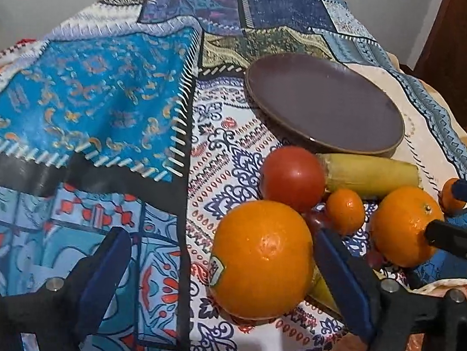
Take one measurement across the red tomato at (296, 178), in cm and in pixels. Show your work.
Physical size ≈ 4.9 cm
Endpoints: (262, 165), (325, 190)
Size in the image = √((325 − 262)² + (190 − 165)²) = 68 px
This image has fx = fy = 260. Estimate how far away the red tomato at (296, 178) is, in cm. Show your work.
Distance = focal length × physical size ÷ size in the image = 260 × 4.9 ÷ 68 = 18.7 cm
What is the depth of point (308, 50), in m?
0.41
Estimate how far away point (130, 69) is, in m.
0.26
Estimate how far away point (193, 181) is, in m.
0.20
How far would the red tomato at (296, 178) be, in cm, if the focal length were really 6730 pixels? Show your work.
Distance = focal length × physical size ÷ size in the image = 6730 × 4.9 ÷ 68 = 485.0 cm
